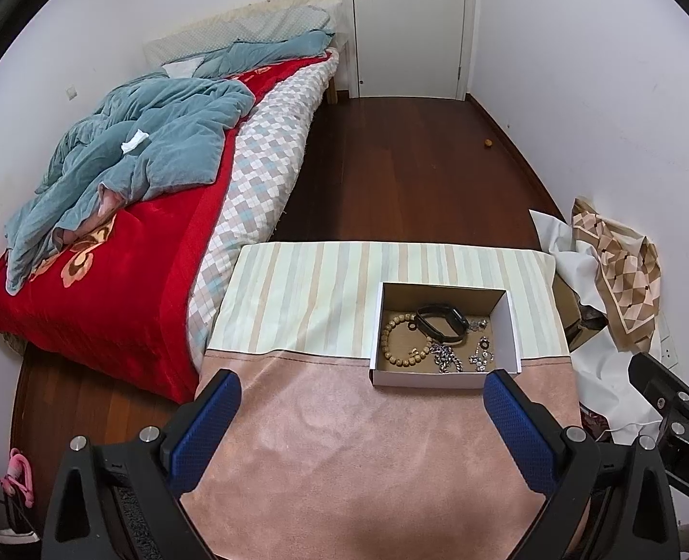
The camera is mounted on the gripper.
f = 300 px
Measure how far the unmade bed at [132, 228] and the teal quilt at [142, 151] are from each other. They're about 25.0 cm apart.
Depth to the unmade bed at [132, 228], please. It's about 53.3 cm away.
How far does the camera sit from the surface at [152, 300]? Looks like 41.5 cm.
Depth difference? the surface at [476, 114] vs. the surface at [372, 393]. Approximately 141.0 cm.
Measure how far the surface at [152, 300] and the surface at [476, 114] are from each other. My estimate is 225.4 cm.
